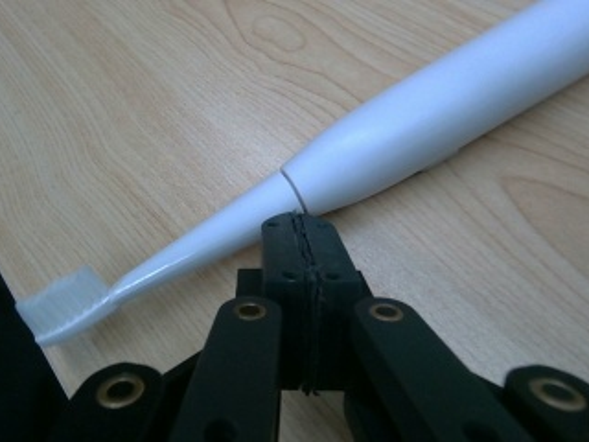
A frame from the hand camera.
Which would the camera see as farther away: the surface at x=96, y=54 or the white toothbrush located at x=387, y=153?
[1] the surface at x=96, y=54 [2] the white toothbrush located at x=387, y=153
[1] the surface at x=96, y=54
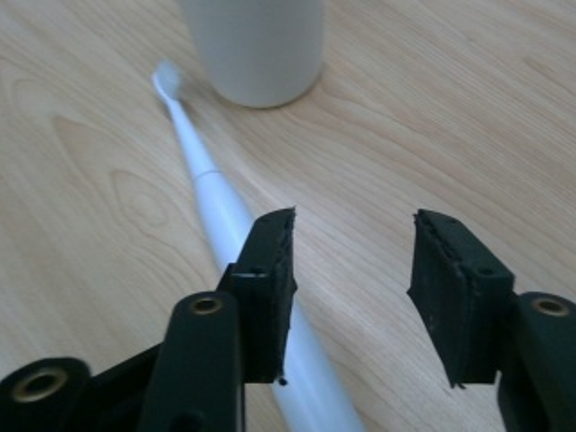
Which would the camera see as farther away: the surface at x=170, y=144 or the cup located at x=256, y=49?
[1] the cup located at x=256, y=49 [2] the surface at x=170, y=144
[2] the surface at x=170, y=144
